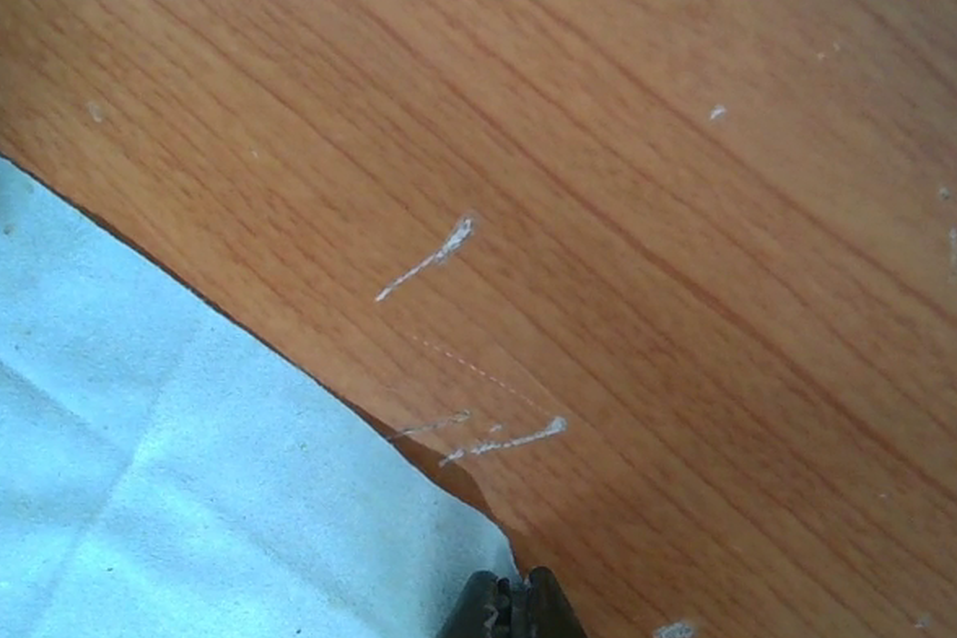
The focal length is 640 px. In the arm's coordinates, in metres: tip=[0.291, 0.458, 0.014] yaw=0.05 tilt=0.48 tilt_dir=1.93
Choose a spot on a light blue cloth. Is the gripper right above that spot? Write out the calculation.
Light blue cloth: at (222, 573)
Spot straight below the gripper: (514, 588)
Error right in the picture ≈ -0.049 m
Error up in the picture ≈ -0.001 m
Picture right, in the arm's axes = (cos(yaw), sin(yaw)) = (cos(0.05), sin(0.05)) = (0.999, 0.050)
Picture up, in the arm's axes = (-sin(yaw), cos(yaw)) = (-0.050, 0.999)
Move = error right × picture right + error up × picture up = -0.049 × (0.999, 0.050) + (-0.001) × (-0.050, 0.999) = (-0.049, -0.003) m
Goal = tip + move = (0.291, 0.458) + (-0.049, -0.003) = (0.242, 0.455) m
Distance to move = √((-0.049)² + (-0.003)²) = 0.049 m
Lined up (within 0.02 m)? 0.049 ≥ 0.02, so no
